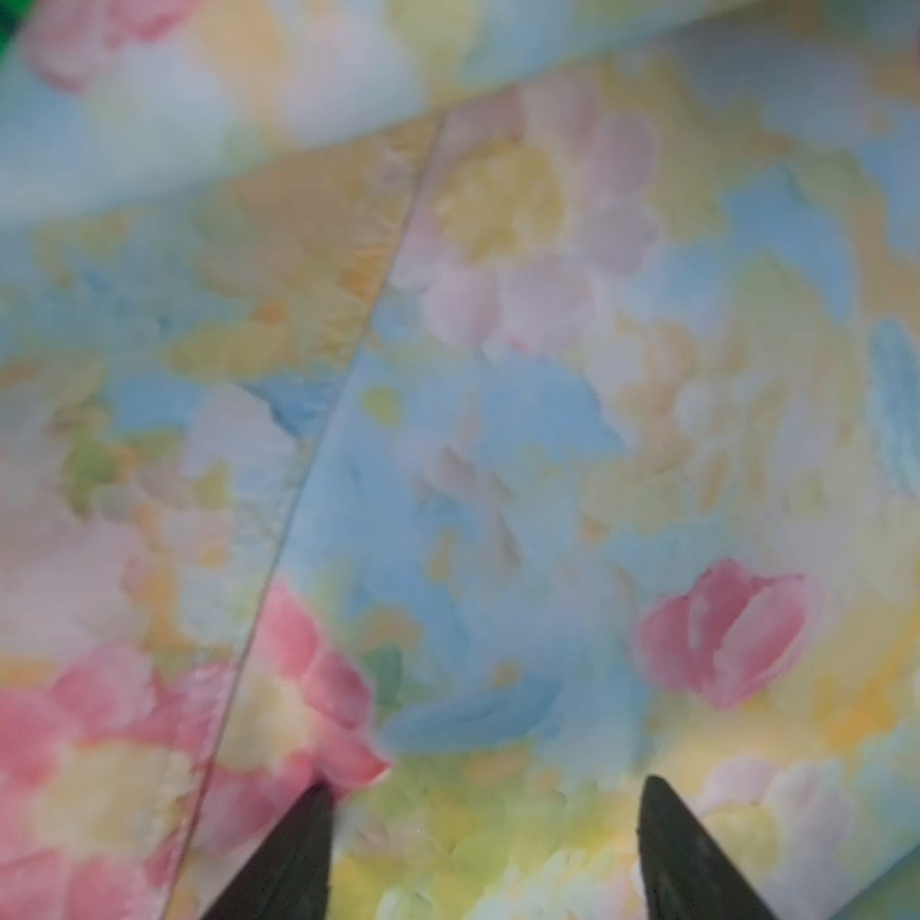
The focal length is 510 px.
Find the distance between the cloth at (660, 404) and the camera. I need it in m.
0.079 meters

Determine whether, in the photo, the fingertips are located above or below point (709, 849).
above

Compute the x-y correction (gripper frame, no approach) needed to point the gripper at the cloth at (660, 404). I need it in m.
0.026 meters to the right, 0.062 meters up

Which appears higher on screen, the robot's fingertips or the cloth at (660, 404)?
the cloth at (660, 404)

